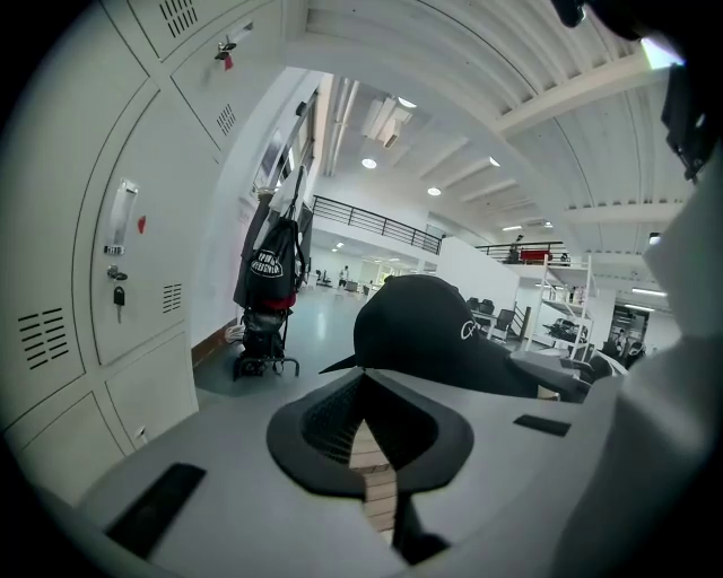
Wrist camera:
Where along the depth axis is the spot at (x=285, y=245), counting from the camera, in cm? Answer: about 87.9cm
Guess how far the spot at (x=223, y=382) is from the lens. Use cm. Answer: about 88.8cm
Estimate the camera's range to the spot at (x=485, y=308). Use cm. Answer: about 485.4cm
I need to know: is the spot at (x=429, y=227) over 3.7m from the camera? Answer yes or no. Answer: yes
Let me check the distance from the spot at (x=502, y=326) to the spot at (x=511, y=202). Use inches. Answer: about 215.4in
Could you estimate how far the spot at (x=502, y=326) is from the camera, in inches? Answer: about 161.8in
